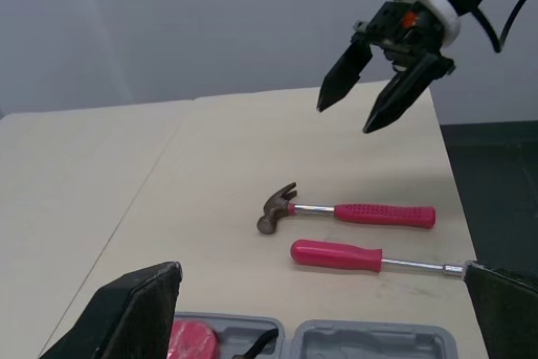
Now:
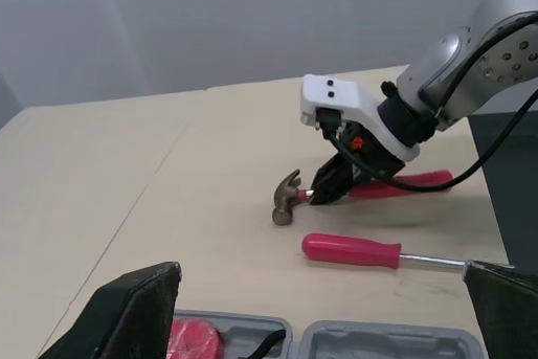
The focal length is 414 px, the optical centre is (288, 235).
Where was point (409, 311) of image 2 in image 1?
[390, 311]
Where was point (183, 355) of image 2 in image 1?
[183, 353]
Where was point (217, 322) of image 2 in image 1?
[213, 323]
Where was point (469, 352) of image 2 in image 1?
[444, 346]
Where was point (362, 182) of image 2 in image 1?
moved
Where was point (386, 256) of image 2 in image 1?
[369, 261]
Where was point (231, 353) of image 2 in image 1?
[227, 351]
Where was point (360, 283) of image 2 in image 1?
[345, 285]
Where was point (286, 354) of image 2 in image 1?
[279, 351]
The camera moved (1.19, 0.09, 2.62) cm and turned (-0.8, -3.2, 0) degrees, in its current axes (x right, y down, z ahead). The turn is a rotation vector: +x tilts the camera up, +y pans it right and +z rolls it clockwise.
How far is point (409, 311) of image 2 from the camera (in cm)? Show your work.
Match in image 1: (390, 311)
Lens distortion: small
Corrected for the turn = (390, 311) rotated by (0.8, 3.2, 0) degrees = (415, 306)
Parallax in x = 415 - 409 = 6 px, too small to triangulate
Depth by eye ≈ 31.3 cm
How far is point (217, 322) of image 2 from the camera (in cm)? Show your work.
Match in image 1: (213, 323)
Lens distortion: small
Corrected for the turn = (213, 323) rotated by (0.8, 3.2, 0) degrees = (237, 316)
Parallax in x = 237 - 217 = 20 px
Pixels from centre = 237 - 288 = -51 px
Depth = (focal length * move right - pixels from centre * move ahead) / parallax = (414 * 1.19 - (-51) * 2.62) / 20 = (492.66 - (-133.62)) / 20 = 626.28 / 20 = 31.3 cm
